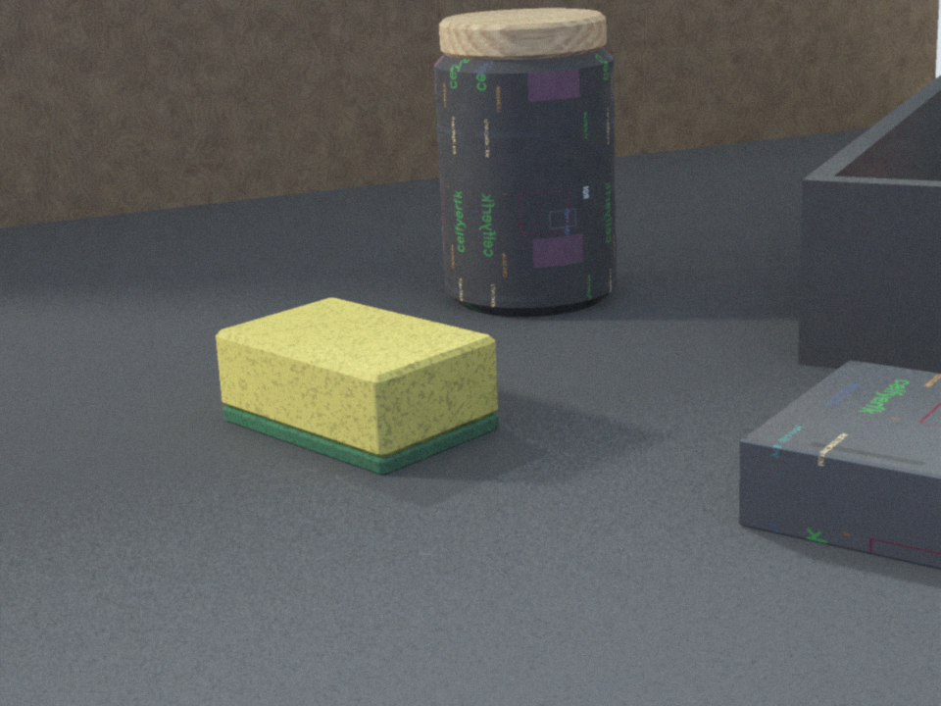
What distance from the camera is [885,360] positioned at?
597mm

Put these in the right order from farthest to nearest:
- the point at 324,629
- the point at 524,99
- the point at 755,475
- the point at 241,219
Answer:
the point at 241,219, the point at 524,99, the point at 755,475, the point at 324,629

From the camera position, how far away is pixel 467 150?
67.6cm

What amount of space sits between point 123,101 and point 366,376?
1.570 ft

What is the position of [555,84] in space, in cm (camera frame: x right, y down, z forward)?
(3.6, -11.5, 65.8)

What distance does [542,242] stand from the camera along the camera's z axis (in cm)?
67.8

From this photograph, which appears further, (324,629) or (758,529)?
(758,529)

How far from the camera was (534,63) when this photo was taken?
65.7 cm

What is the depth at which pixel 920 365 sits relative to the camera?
1.941ft

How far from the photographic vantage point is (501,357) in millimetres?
639

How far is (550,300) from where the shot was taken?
0.686 m

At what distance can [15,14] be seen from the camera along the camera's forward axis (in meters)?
0.894

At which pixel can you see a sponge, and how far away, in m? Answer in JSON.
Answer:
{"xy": [359, 382], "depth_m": 0.515}

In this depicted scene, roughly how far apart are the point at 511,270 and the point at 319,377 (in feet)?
0.571

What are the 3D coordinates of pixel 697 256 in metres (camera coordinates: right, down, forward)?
(0.116, -0.049, 0.786)

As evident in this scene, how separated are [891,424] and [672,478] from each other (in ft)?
0.250
